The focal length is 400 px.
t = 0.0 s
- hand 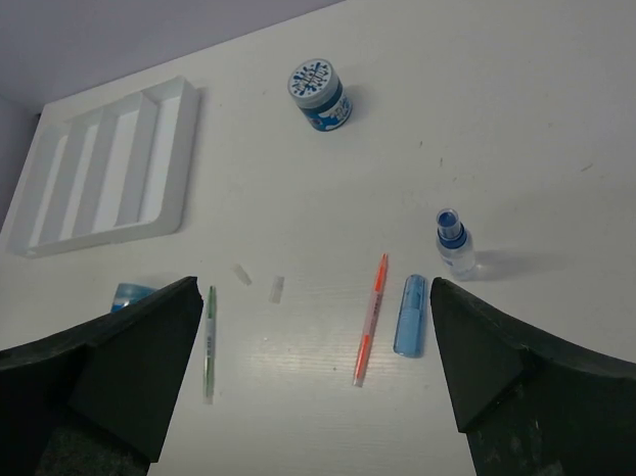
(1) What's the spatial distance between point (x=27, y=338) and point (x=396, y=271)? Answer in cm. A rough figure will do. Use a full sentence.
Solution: A string stretched from point (x=27, y=338) to point (x=396, y=271) would measure 60 cm.
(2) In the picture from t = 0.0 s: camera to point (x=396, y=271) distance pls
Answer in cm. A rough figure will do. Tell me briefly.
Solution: The z-distance from the camera to point (x=396, y=271) is 44 cm.
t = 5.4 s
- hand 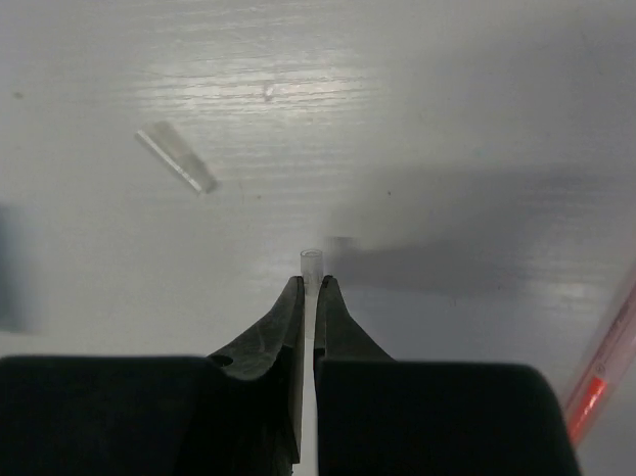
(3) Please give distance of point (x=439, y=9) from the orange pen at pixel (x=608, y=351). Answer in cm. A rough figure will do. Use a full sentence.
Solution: A string stretched from point (x=439, y=9) to the orange pen at pixel (x=608, y=351) would measure 14 cm.
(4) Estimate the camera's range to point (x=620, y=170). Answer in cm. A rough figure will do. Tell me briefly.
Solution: Point (x=620, y=170) lies at roughly 13 cm from the camera.
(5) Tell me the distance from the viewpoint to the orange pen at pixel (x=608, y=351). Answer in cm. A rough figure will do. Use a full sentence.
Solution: Looking through the camera, the orange pen at pixel (x=608, y=351) is about 15 cm away.
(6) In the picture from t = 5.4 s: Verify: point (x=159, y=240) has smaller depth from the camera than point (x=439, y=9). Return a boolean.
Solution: false
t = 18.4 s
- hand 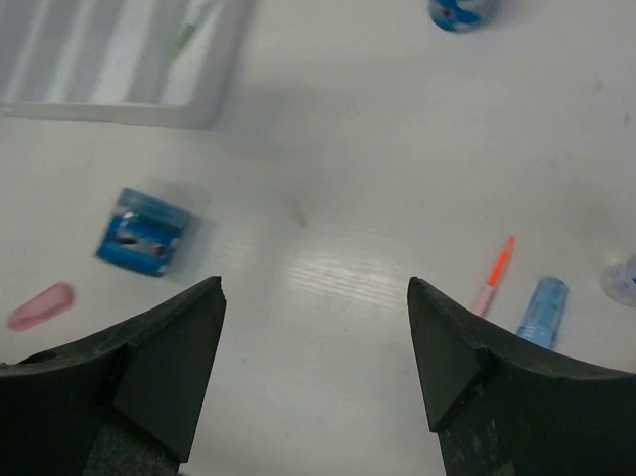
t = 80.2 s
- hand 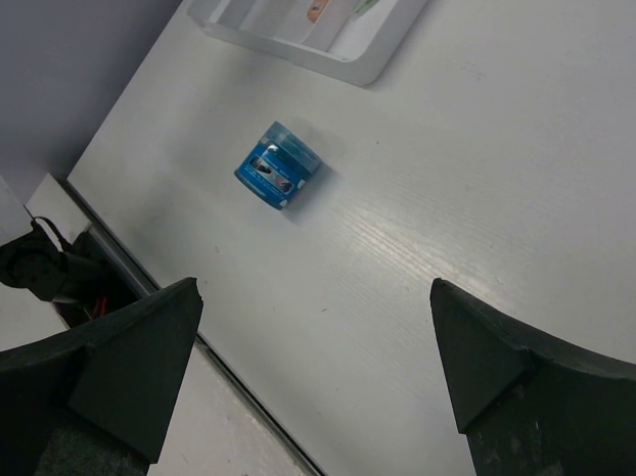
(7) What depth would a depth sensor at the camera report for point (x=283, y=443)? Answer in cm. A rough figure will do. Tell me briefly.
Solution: The distance from the camera to point (x=283, y=443) is 36 cm.
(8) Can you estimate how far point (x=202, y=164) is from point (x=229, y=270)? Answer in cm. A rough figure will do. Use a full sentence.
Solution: The direct distance between point (x=229, y=270) and point (x=202, y=164) works out to 16 cm.
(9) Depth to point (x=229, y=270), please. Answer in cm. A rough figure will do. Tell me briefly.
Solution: Looking through the camera, point (x=229, y=270) is about 46 cm away.
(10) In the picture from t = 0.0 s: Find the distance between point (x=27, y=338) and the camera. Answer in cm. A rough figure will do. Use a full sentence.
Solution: From where the picture was taken, point (x=27, y=338) is about 65 cm away.
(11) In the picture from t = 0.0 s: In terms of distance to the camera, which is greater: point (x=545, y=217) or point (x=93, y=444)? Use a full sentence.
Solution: Given point (x=545, y=217) and point (x=93, y=444), the farther one from the lens is point (x=545, y=217).
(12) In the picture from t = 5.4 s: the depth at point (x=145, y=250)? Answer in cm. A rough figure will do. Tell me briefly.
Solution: Looking through the camera, point (x=145, y=250) is about 18 cm away.
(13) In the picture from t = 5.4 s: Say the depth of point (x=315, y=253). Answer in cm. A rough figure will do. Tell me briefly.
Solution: Looking through the camera, point (x=315, y=253) is about 16 cm away.
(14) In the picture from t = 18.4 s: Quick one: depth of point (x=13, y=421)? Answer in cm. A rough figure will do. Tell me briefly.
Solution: Measured from the camera, point (x=13, y=421) is 5 cm away.
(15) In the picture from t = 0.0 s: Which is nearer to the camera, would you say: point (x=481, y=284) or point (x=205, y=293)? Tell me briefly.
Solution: Depth-wise, of point (x=481, y=284) and point (x=205, y=293), the nearer is point (x=481, y=284).
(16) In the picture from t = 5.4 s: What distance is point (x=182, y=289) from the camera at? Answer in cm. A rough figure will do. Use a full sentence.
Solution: The distance from the camera to point (x=182, y=289) comes out to 18 cm.
